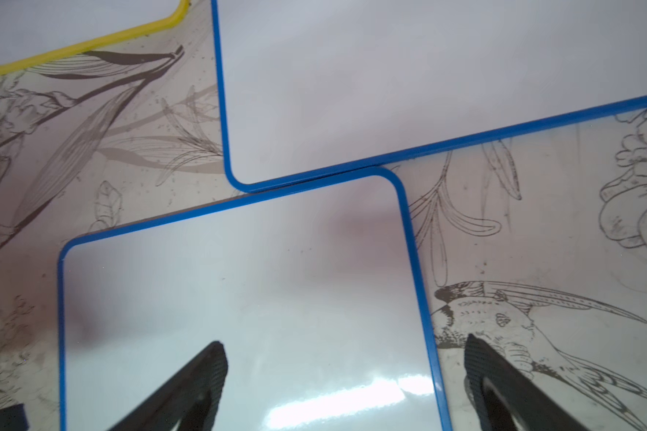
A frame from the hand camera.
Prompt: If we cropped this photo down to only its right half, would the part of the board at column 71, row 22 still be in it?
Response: no

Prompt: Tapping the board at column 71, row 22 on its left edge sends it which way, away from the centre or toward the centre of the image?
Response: toward the centre

